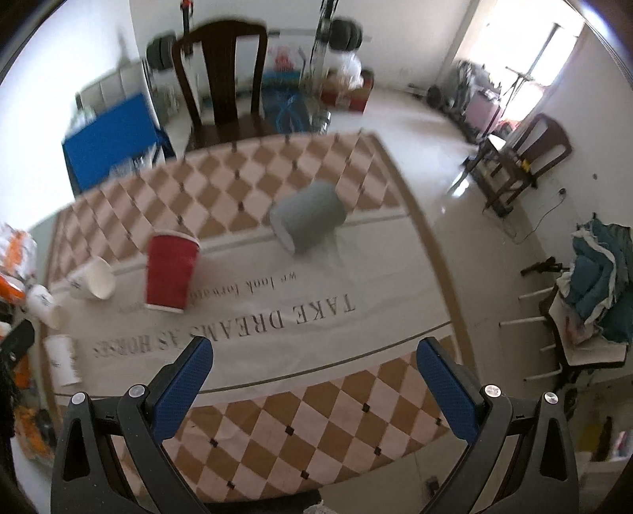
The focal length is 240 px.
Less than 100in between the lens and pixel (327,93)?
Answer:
yep
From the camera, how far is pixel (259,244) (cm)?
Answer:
I'd estimate 41.0cm.
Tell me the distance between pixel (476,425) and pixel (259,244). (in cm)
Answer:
Looks like 39.5cm.
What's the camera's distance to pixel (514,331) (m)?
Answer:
I'd estimate 1.211m.
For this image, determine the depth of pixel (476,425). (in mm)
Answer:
About 58mm from the camera.
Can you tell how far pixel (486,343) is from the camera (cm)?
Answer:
The camera is 115.6cm from pixel (486,343).
